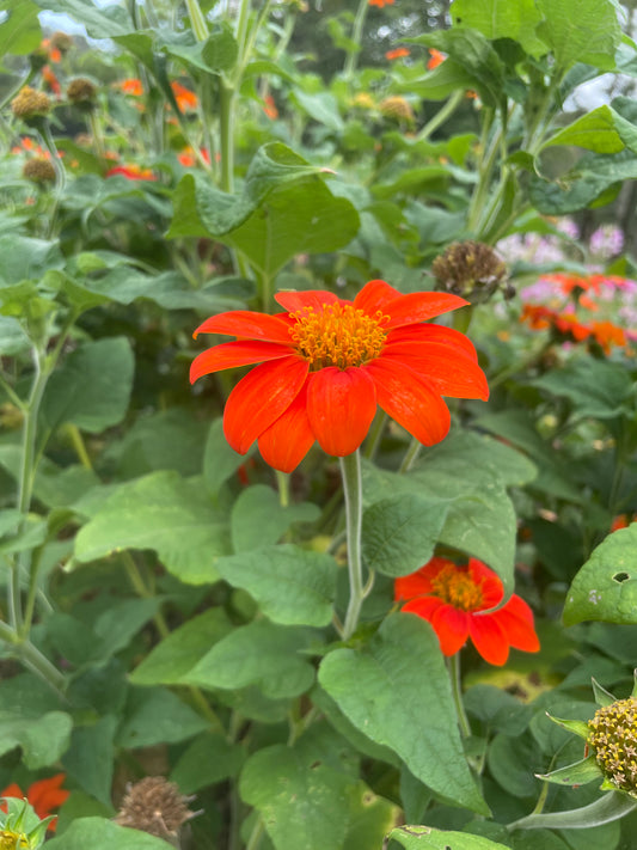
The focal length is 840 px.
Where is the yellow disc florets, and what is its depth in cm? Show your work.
Position in the image: (337, 336)
Edges: (291, 334), (385, 337)
Apparent size = √((385 - 291)² + (337 - 334)²) = 94 px
Actual size ≈ 2.6 cm
Distance = focal length · actual size / apparent size = 840 · 2.6 / 94 = 23.2 cm
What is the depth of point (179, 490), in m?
0.358
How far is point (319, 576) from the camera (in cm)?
25.6
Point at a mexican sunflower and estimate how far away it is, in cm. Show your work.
Position in the image: (341, 371)
Edges: (193, 380), (475, 354)
Apparent size = √((475 - 193)² + (380 - 354)²) = 283 px
Actual size ≈ 7.3 cm
Distance = focal length · actual size / apparent size = 840 · 7.3 / 283 = 21.7 cm
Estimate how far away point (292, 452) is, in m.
0.203
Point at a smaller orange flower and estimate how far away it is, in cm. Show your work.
Position in the image: (466, 607)
Edges: (404, 576), (539, 647)
Apparent size = √((539 - 404)² + (647 - 576)²) = 153 px
Actual size ≈ 4.8 cm
Distance = focal length · actual size / apparent size = 840 · 4.8 / 153 = 26.4 cm
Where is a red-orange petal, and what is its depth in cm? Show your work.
Position in the image: (442, 368)
Edges: (386, 346), (488, 390)
Apparent size = √((488 - 386)² + (390 - 346)²) = 111 px
Actual size ≈ 2.8 cm
Distance = focal length · actual size / apparent size = 840 · 2.8 / 111 = 21.2 cm
